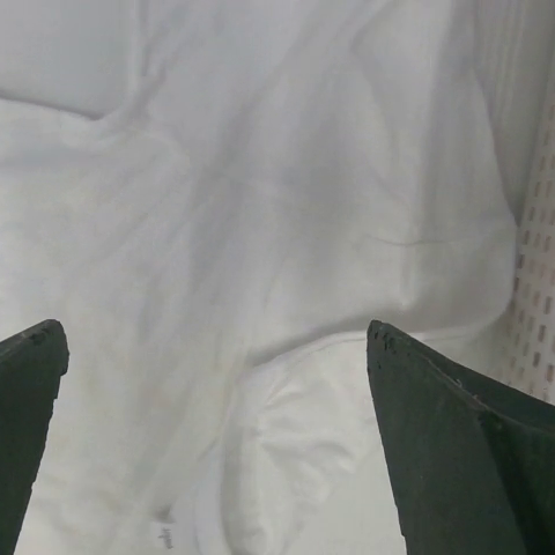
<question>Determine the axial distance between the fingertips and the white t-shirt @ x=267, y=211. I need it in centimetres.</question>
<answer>around 8.8 cm</answer>
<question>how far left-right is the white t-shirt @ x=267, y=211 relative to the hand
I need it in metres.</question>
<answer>0.023 m right</answer>
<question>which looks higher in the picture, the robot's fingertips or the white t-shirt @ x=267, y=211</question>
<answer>the white t-shirt @ x=267, y=211</answer>
